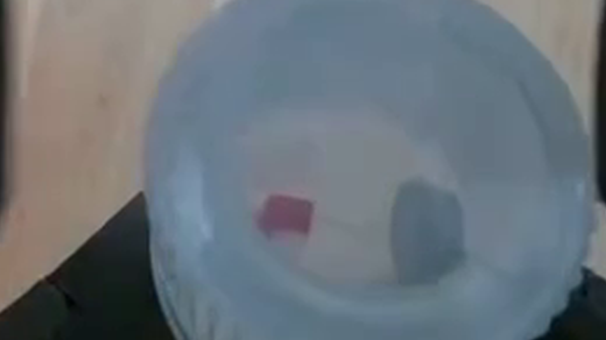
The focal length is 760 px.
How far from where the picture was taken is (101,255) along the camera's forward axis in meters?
0.081

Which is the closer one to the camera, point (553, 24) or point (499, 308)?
point (499, 308)

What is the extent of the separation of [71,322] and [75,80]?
135mm

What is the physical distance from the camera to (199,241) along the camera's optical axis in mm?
63

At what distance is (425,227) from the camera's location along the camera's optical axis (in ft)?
0.211

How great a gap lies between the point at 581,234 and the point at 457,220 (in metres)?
0.010

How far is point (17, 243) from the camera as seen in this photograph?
6.95 inches

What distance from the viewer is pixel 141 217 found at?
0.302ft

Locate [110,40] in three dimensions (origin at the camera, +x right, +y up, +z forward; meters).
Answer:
(-0.051, 0.034, 0.193)

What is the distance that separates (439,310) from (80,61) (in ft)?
0.500

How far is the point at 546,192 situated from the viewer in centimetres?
6.5

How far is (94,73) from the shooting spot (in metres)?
0.190

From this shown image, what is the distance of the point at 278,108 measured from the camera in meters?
0.067

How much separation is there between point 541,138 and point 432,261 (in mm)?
14

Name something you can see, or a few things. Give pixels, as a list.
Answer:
- small white vial (367, 199)

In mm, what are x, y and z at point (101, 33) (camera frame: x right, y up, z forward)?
(-54, 36, 194)
